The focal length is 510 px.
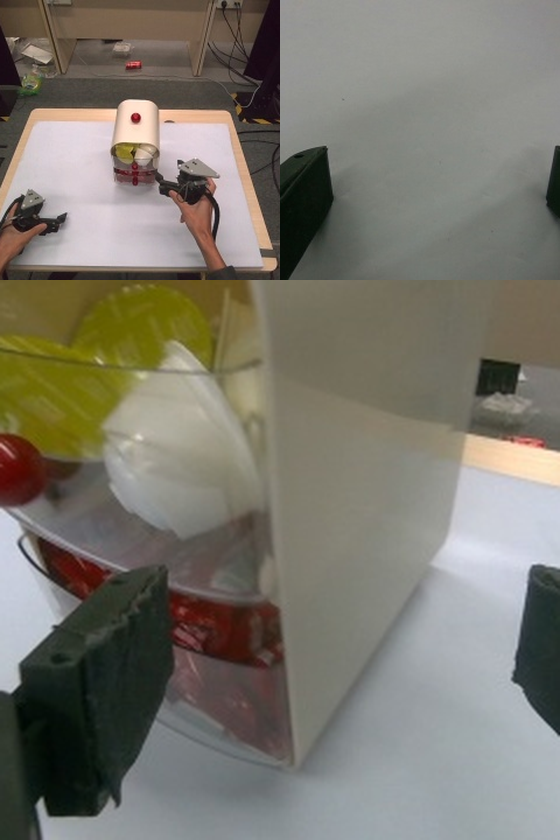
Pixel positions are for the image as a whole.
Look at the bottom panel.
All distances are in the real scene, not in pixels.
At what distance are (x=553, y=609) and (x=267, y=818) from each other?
145 millimetres

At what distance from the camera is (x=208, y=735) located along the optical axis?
196 mm

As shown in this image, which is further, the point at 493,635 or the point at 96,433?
the point at 493,635

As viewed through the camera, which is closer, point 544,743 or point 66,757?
point 66,757

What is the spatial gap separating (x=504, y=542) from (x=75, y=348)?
249mm

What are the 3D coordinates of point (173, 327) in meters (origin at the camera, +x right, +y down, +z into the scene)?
(-0.038, -0.083, 0.183)

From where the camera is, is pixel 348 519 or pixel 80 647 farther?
pixel 348 519

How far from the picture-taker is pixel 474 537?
1.006 feet

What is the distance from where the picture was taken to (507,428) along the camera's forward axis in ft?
6.29

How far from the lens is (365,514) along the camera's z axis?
0.15 m

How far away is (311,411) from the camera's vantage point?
0.11 metres

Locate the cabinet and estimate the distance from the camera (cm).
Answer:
(365, 456), 14.0 cm

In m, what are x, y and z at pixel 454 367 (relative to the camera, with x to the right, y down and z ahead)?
(0.064, -0.071, 0.185)

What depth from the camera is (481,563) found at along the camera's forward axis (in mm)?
288

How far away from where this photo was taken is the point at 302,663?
0.15 m

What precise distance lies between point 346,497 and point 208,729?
10.4 cm

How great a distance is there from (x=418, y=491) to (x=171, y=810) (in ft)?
0.51

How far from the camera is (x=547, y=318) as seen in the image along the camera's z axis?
1364 mm
